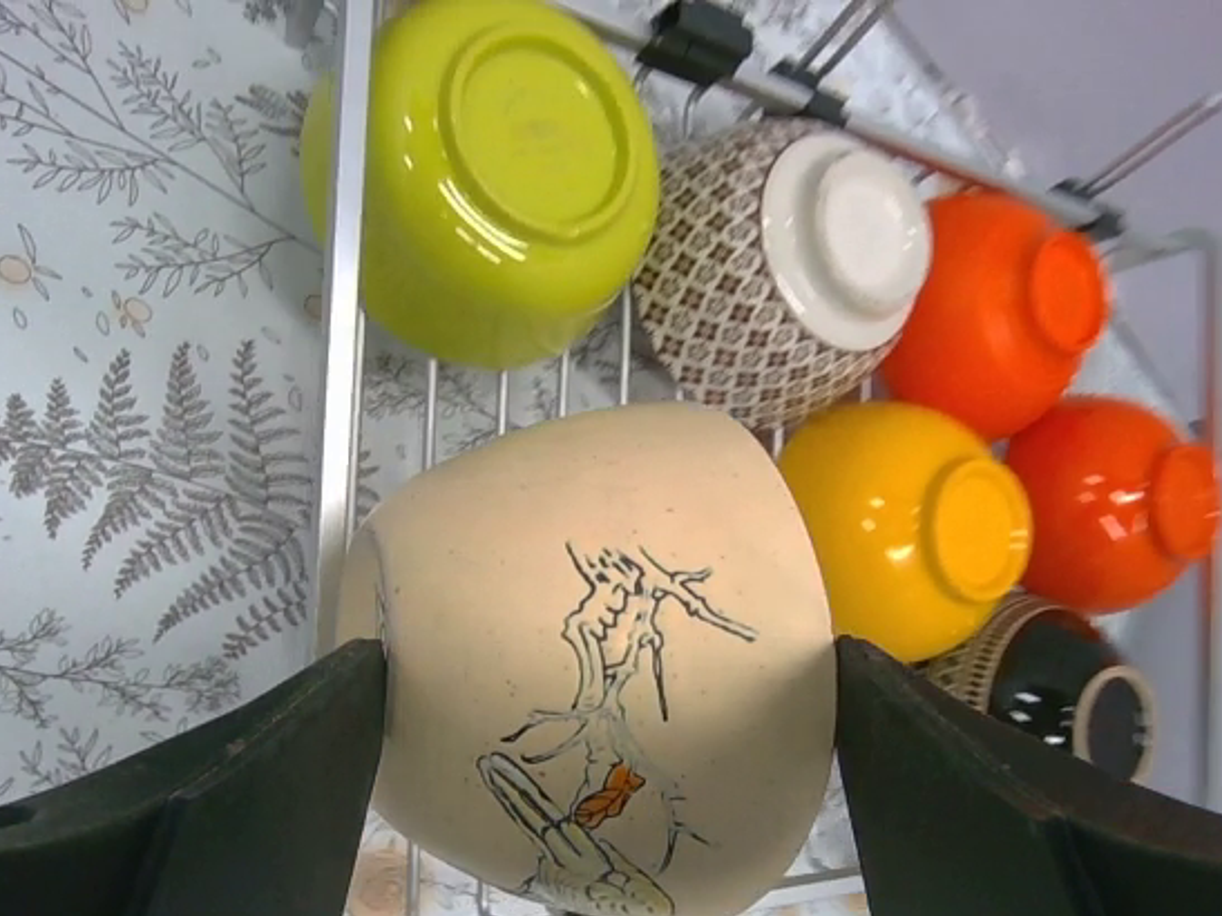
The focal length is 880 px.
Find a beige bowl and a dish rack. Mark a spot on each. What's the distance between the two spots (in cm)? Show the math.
Beige bowl: at (595, 593), depth ~ 13.6 cm
Dish rack: at (698, 45), depth ~ 28.3 cm
Offset across the image ~ 17.2 cm
Depth offset = 28.3 - 13.6 = 14.7 cm
Total distance = sqrt(offset across the image**2 + depth offset**2) = sqrt(17.2**2 + 14.7**2) = 22.6 cm
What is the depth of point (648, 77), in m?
0.37
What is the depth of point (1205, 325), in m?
0.42
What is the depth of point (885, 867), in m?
0.12
